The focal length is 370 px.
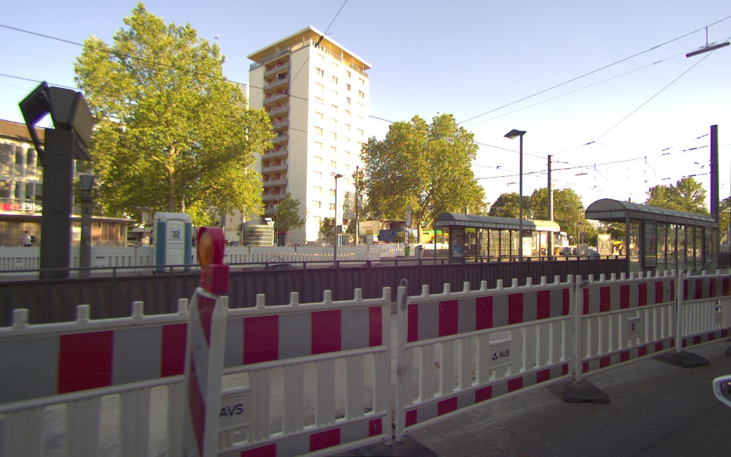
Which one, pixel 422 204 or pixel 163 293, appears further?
pixel 422 204

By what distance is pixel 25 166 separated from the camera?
137 ft

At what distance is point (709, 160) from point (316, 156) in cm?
5962

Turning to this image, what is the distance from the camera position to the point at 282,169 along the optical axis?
2958 inches

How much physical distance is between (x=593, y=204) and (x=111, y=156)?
31448 mm

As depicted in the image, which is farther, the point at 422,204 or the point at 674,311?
the point at 422,204

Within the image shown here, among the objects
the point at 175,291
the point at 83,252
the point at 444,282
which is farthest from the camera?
the point at 83,252

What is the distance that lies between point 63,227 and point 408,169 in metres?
40.5

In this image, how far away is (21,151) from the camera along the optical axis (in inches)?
1627

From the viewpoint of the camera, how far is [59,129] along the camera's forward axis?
4.96 metres

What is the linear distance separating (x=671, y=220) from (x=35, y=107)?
22.8 m

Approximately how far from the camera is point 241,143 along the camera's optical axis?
3012 cm

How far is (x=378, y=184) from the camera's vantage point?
49.8 metres

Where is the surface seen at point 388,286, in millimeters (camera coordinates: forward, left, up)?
(7954, -430, -1133)

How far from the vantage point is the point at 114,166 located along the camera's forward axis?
29102mm

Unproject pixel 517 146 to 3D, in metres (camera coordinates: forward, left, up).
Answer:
(11.04, -4.40, 2.40)

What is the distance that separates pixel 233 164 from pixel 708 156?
38526 millimetres

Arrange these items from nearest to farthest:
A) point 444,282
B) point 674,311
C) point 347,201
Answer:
point 674,311, point 444,282, point 347,201

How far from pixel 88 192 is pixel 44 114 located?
26.1ft

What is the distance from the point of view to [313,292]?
6889 millimetres

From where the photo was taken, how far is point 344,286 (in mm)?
7243

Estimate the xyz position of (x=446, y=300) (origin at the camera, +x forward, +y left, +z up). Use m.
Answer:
(8.39, -1.75, -1.49)
